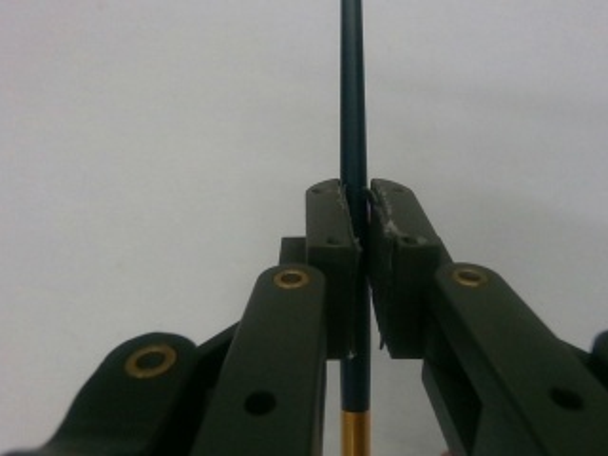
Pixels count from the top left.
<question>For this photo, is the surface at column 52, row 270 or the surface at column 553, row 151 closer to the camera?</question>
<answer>the surface at column 553, row 151</answer>
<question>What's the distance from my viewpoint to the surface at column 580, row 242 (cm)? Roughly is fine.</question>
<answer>15 centimeters</answer>
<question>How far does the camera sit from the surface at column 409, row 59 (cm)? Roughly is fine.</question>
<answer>19 centimeters</answer>
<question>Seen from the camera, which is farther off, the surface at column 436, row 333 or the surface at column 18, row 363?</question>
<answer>the surface at column 18, row 363</answer>
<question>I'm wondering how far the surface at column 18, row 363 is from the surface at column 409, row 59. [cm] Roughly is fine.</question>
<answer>22 centimeters</answer>
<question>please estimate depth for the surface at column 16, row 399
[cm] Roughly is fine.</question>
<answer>17 centimeters</answer>
